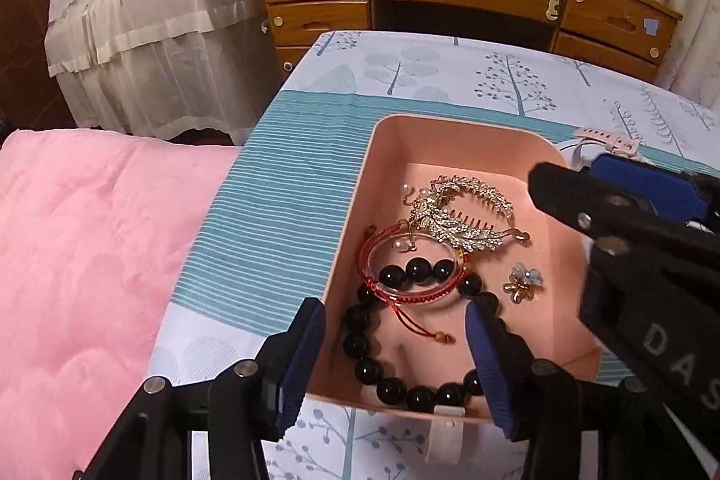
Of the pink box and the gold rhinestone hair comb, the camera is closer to the pink box.
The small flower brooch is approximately 0.02 m in width.
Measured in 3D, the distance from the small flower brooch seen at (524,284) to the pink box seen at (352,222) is 0.11 m.
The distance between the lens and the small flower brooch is 0.18 m.
